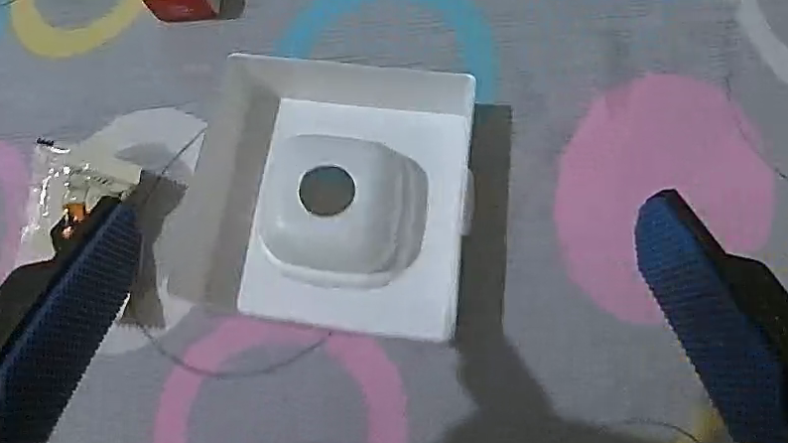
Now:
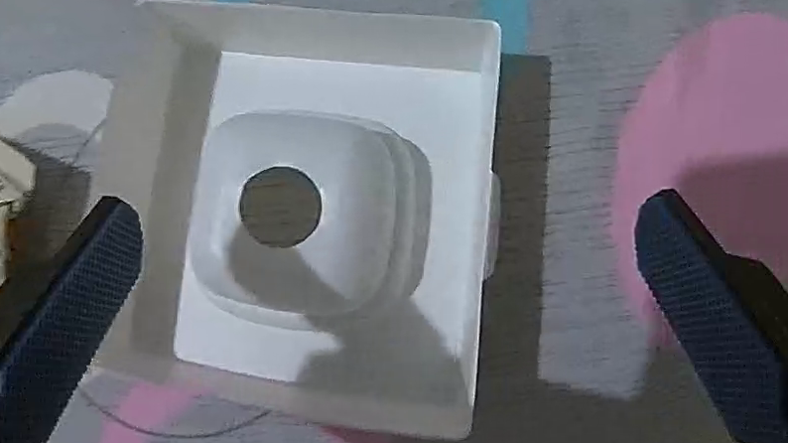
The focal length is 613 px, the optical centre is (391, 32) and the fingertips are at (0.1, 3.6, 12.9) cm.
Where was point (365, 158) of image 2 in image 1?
[381, 168]
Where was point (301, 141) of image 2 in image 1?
[340, 151]
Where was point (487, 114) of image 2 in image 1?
[465, 144]
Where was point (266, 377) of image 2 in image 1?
[304, 323]
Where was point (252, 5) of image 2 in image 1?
[309, 61]
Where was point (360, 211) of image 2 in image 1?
[379, 197]
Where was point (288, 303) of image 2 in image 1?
[327, 260]
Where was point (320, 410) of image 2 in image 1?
[342, 350]
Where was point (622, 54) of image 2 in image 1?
[564, 103]
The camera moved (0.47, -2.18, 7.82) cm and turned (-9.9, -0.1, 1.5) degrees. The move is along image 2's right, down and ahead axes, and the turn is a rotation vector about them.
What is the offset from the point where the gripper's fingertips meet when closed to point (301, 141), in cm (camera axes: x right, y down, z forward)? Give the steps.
Match in image 1: (340, 151)
Lens distortion: small
With the camera's turn undone = (340, 151) rotated by (9.9, 0.1, -1.5) degrees = (344, 45)
Shift in y = 45 - 141 = -96 px
Pixels from centre = 45 - 32 = 13 px
Depth = (focal length * move down - pixels from centre * move ahead) / shift = (613 * (-2.18) - 13 * 7.82) / (-96) = (-1336.34 - 101.66) / (-96) = -1438 / (-96) = 15.0 cm
Right of the camera = (x - centre x) * depth / focal length = (301 - 391) * 15.0 / 613 = -2.2 cm
Down from the camera = (y - centre y) * depth / focal length = (141 - 32) * 15.0 / 613 = 2.7 cm
Offset = (right, down, depth) - fingertips = (-2.2, 2.7, 15.0) - (0.1, 3.6, 12.9) = (-2.3, -0.9, 2.1) cm
Between the fingers? no
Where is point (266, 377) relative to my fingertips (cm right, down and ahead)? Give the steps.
Match in image 1: (304, 323)
Lens distortion: too large to triangulate
Depth by eye ~ 14.6 cm
Right of the camera ~ -3.4 cm
Down from the camera ~ 9.5 cm
Offset = (right, down, depth) - fingertips = (-3.4, 9.5, 14.6) - (0.1, 3.6, 12.9) = (-3.5, 5.9, 1.7) cm
Between the fingers? no
